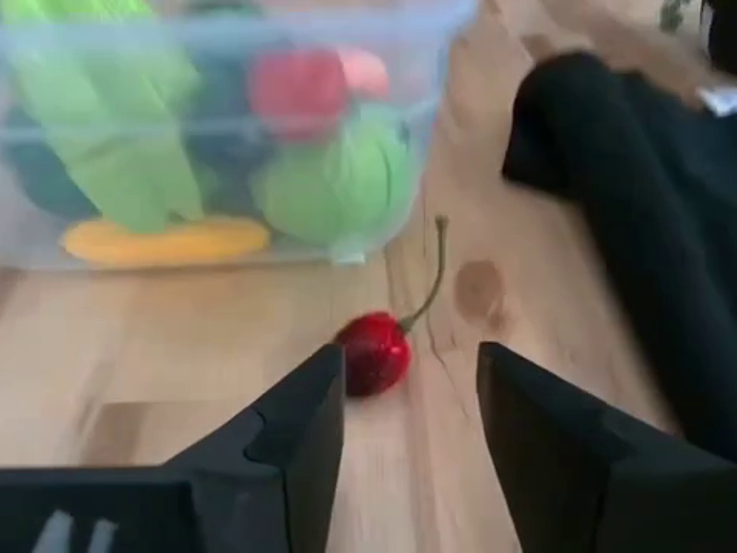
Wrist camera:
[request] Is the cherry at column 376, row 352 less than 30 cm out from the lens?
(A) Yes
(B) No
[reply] (A) Yes
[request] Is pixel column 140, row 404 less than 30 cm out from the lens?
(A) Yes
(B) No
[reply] (A) Yes
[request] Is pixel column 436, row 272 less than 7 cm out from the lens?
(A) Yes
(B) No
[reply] (B) No
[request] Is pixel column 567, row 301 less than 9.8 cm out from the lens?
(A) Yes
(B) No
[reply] (B) No
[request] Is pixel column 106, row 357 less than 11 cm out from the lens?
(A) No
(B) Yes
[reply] (A) No
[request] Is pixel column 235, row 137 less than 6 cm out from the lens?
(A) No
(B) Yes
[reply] (A) No
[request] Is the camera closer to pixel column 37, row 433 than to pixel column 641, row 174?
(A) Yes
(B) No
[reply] (A) Yes
